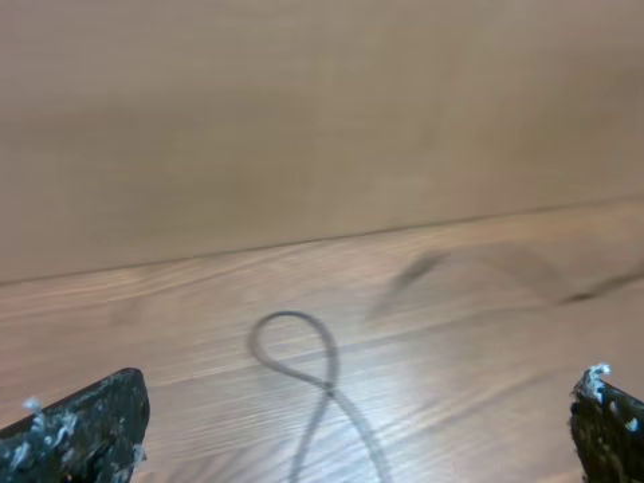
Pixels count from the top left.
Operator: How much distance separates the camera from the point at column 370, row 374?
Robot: 54.9 centimetres.
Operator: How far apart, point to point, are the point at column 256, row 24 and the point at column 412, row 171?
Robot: 27.8 centimetres.
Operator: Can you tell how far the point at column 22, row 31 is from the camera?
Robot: 33.9 centimetres.
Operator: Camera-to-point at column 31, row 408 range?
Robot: 50.6 centimetres.
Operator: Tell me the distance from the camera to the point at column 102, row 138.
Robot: 43.2 centimetres.
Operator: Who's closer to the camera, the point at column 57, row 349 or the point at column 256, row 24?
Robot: The point at column 256, row 24.
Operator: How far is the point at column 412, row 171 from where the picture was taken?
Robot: 56.5 centimetres.
